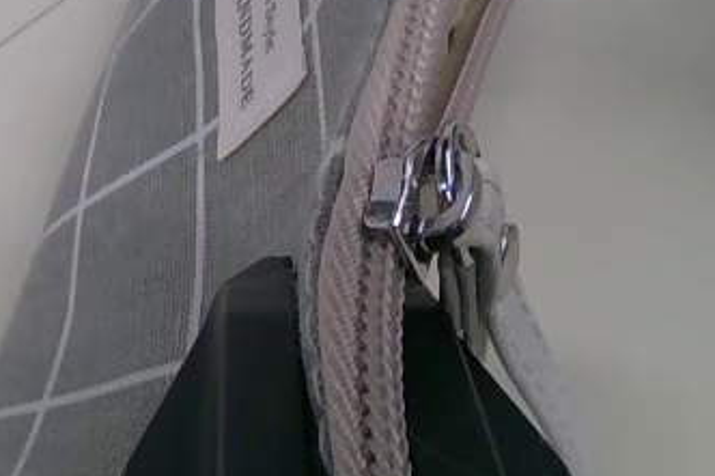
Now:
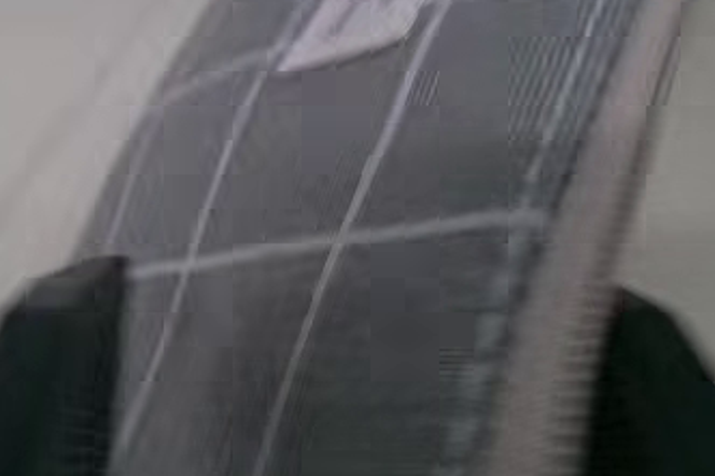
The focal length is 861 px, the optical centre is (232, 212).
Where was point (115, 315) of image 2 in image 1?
on the gripper
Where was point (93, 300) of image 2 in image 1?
on the gripper
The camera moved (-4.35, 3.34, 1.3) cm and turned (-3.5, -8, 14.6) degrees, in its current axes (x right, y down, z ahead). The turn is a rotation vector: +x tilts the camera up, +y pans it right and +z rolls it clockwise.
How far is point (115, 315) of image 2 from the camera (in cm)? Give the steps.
Match in image 1: it moves with the camera, so can't triangulate
Estimated depth ~ 9.3 cm
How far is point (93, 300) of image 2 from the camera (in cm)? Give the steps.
Match in image 1: it moves with the camera, so can't triangulate
Estimated depth ~ 8.9 cm
